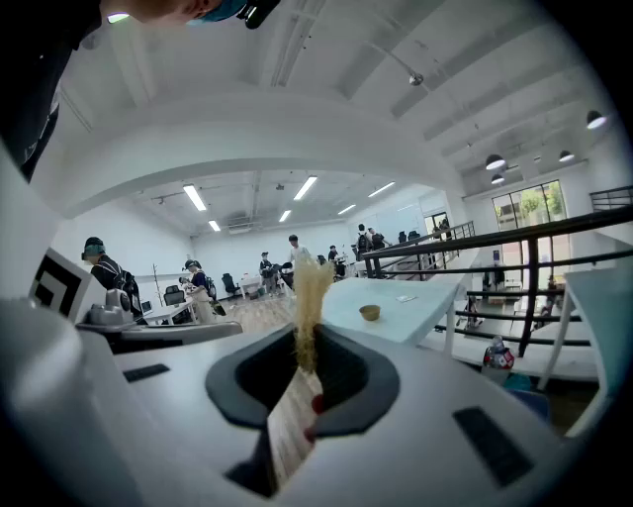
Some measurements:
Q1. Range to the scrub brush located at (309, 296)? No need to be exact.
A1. 10 cm

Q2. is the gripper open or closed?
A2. it's partly closed, with something held between its jaws.

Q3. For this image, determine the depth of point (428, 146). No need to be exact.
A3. 306 cm

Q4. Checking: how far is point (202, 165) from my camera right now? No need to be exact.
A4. 108 cm

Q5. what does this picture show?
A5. a gripper with dark jaws and a pale-bristled brush between them, in front of a light table with a small tan bowl, in a big white room with people working in the background.

